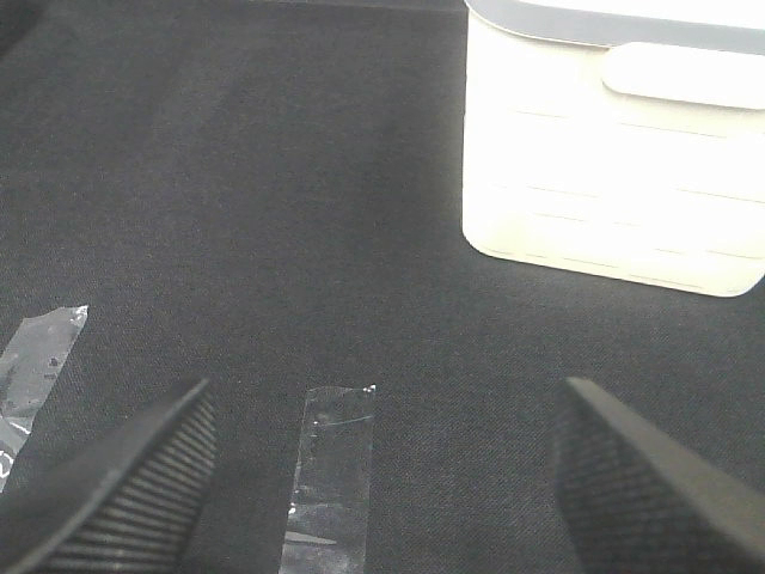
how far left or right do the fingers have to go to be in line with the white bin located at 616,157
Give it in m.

0.137 meters to the right

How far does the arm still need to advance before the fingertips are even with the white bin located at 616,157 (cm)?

around 23.7 centimeters

